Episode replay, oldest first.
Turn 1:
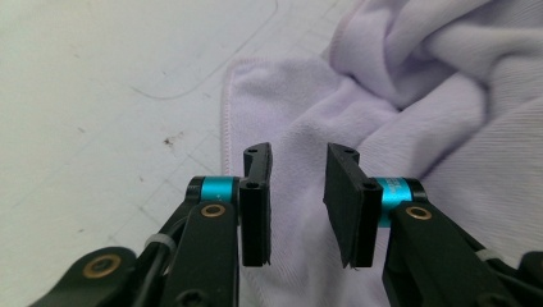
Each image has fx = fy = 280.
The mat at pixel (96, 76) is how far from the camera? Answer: 202 mm
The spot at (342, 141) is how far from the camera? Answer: 165 mm
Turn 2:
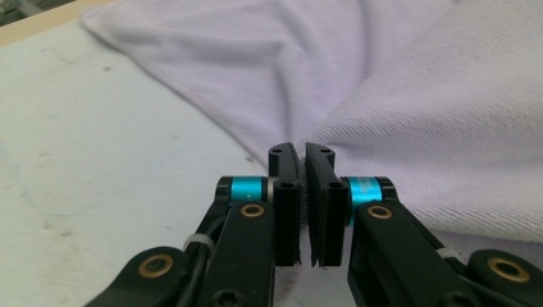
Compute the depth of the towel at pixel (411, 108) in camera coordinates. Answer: 137 mm
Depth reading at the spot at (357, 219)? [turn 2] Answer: 72 mm
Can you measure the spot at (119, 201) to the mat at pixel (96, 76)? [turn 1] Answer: 105 mm
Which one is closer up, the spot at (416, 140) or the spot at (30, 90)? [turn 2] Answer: the spot at (416, 140)
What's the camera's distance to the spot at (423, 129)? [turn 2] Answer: 132 mm
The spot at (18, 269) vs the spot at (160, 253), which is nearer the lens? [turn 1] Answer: the spot at (160, 253)
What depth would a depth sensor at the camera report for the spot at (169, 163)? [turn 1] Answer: 167 mm
